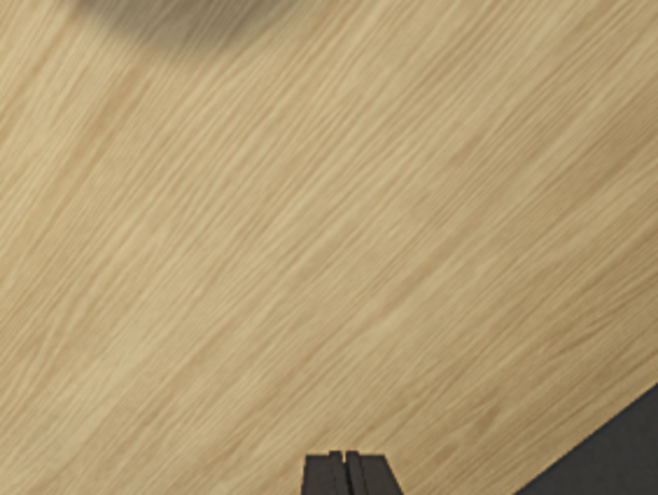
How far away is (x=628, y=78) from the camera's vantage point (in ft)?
1.46

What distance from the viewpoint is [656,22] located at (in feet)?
1.41

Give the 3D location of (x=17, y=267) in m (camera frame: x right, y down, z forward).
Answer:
(-0.195, 0.012, 0.446)

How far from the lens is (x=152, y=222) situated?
0.45 metres

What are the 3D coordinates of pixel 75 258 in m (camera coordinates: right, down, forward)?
(-0.158, 0.007, 0.449)

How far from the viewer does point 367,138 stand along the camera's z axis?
43.8cm

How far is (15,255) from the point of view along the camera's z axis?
44.2 centimetres

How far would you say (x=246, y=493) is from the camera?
1.862 ft

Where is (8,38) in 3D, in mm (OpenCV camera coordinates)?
(-171, -111, 380)

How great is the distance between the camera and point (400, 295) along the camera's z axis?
49.6 cm

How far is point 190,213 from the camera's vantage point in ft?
1.46

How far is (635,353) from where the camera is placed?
54.7 cm
